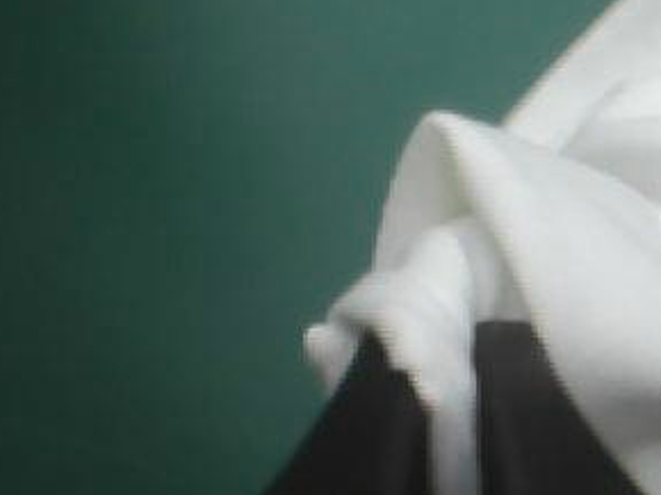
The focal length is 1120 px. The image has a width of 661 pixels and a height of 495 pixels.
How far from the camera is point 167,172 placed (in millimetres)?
478

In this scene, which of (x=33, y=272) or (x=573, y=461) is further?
(x=33, y=272)

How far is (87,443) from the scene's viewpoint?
0.436 m

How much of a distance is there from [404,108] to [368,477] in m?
0.378

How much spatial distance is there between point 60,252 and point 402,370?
0.387 metres

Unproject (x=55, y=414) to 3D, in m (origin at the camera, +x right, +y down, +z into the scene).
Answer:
(-0.100, 0.060, 0.445)

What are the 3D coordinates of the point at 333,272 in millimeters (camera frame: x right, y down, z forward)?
(1, 9, 438)

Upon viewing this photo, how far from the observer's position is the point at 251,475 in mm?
414

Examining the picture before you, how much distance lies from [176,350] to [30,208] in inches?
3.84

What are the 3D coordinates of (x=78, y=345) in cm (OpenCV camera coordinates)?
(-9.5, 3.6, 45.5)

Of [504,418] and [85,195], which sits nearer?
[504,418]

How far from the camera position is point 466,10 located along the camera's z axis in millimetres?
468

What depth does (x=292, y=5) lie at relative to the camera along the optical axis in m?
0.495

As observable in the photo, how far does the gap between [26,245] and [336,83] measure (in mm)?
142

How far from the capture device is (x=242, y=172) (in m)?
0.468

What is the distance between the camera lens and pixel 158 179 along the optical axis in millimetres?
477

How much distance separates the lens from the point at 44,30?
1.730ft

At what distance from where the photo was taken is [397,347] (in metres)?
0.109

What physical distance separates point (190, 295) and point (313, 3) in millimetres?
140

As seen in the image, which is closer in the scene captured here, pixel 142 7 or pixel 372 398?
pixel 372 398
